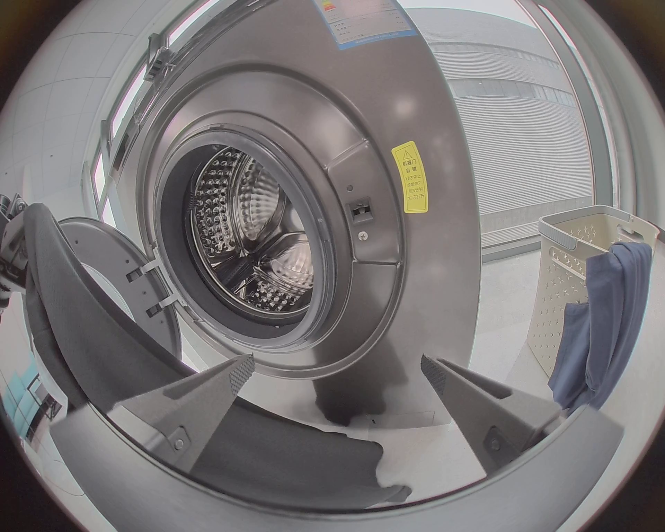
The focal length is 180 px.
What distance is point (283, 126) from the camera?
13.4cm

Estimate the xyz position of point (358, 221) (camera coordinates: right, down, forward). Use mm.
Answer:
(22, -38, 152)

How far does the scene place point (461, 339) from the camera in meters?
0.168

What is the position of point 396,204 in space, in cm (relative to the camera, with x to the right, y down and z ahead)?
(5.0, -4.8, 13.5)

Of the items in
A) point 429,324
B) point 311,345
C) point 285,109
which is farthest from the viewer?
point 311,345

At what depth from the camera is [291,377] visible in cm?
28.1

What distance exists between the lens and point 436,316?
0.537 ft

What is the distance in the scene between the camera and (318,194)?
0.151m

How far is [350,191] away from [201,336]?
1.356 ft

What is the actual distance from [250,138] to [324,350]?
26.8 cm

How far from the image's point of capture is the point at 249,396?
1.321 feet

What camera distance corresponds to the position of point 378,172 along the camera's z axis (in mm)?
129

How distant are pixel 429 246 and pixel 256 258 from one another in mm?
542

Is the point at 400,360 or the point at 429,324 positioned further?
the point at 400,360

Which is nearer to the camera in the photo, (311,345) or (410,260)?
(410,260)

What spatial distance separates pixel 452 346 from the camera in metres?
0.175

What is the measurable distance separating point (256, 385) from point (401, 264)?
419 millimetres

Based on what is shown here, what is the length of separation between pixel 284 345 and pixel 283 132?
261mm

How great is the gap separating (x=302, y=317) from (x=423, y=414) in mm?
296

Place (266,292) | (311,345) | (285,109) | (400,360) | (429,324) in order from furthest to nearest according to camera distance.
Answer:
(266,292) > (311,345) > (400,360) > (429,324) > (285,109)

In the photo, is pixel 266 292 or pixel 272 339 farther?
pixel 266 292

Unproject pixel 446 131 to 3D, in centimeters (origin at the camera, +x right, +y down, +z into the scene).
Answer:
(8.3, -9.8, 9.8)

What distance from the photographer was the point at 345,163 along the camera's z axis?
13.5 centimetres
